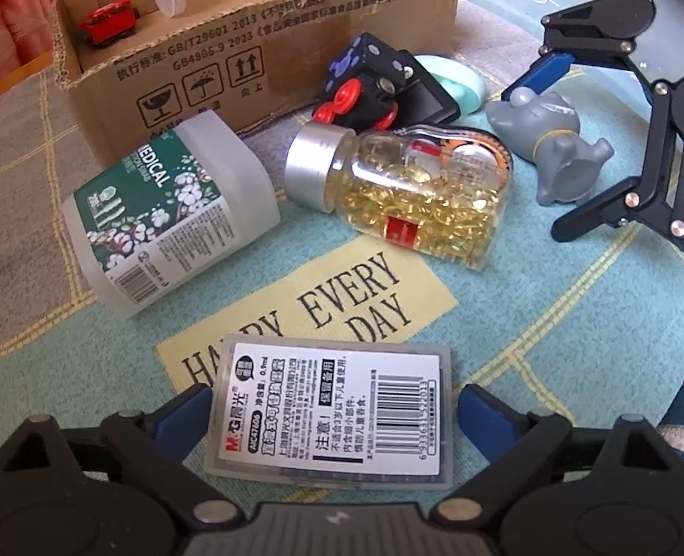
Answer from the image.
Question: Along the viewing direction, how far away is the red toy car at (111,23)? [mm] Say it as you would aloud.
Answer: Two hundred sixty-five millimetres.

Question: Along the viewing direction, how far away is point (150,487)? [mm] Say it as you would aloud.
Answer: Sixty-three millimetres.

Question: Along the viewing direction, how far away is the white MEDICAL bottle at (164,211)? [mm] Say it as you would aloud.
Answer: One hundred forty-five millimetres.

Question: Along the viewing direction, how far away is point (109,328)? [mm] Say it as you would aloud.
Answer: One hundred sixty-five millimetres.

